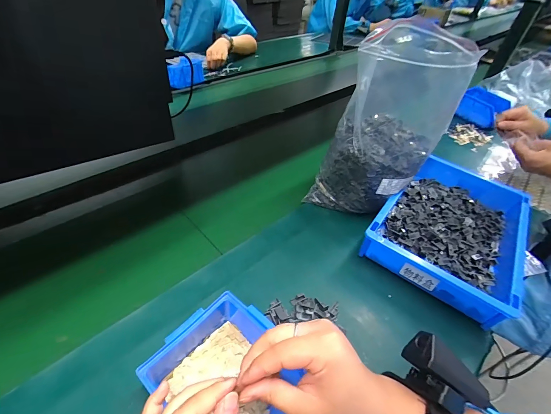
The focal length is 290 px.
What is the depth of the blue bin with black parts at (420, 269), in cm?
51.5
